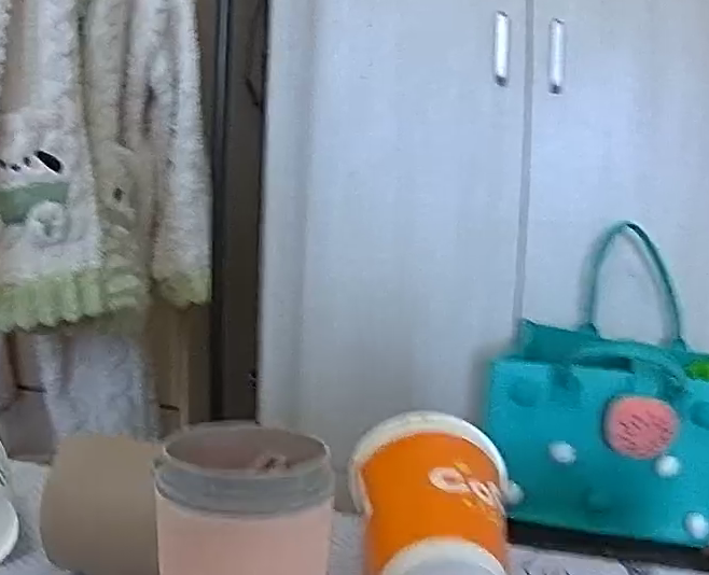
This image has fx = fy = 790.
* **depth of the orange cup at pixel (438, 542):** 13 inches
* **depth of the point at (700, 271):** 39 inches
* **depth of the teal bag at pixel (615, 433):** 32 inches
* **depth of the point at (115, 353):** 45 inches
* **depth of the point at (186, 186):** 42 inches
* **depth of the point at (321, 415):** 44 inches
